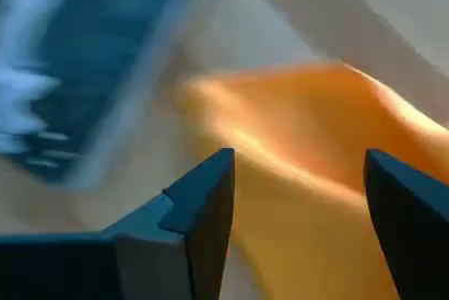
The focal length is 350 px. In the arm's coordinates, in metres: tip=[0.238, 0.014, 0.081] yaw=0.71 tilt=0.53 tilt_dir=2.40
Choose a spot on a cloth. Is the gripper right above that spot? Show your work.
Cloth: pixel (299, 118)
Going straight down, the gripper lands at: (304, 162)
Gap right in the image: about -0.003 m
Gap up in the image: about 0.025 m
Image right, in the arm's axes = (cos(yaw), sin(yaw)) = (cos(0.71), sin(0.71)) = (0.758, 0.652)
Image up, in the arm's axes = (-sin(yaw), cos(yaw)) = (-0.652, 0.758)
Move = gap right * image right + gap up * image up = -0.003 * (0.758, 0.652) + 0.025 * (-0.652, 0.758) = (-0.019, 0.017) m
Target = tip + move = (0.238, 0.014) + (-0.019, 0.017) = (0.219, 0.031) m
Distance to move = sqrt((-0.019)^2 + 0.017^2) = 0.025 m
Lined up (within 0.02 m)? 0.025 >= 0.02, so no
